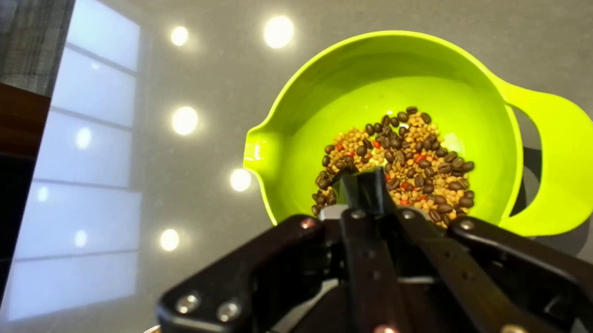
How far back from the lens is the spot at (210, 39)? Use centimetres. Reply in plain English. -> Along the camera's viewing axis, the spot at (210, 39) is 46.6cm out.
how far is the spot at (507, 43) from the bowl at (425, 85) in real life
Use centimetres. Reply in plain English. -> The bowl at (425, 85) and the spot at (507, 43) are 8.3cm apart.
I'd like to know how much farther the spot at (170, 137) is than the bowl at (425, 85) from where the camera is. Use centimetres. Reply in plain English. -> The depth of the spot at (170, 137) exceeds that of the bowl at (425, 85) by 16.8cm.
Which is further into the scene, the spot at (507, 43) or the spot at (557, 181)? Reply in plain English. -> Checking the spot at (507, 43) against the spot at (557, 181), the farther from the camera turns out to be the spot at (507, 43).
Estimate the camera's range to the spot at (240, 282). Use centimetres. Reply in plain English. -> The depth of the spot at (240, 282) is 9.1cm.
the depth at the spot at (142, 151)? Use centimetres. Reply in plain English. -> Looking through the camera, the spot at (142, 151) is about 49.3cm away.
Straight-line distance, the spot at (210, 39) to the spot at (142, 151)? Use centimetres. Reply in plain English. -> The spot at (210, 39) and the spot at (142, 151) sit about 17.8cm from each other.
